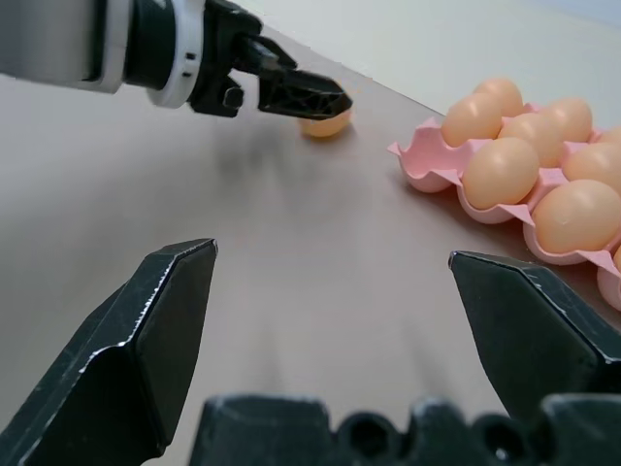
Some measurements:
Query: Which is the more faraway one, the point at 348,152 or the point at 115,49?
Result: It's the point at 348,152.
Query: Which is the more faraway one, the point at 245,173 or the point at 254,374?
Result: It's the point at 245,173.
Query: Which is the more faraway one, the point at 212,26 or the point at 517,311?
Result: It's the point at 212,26.
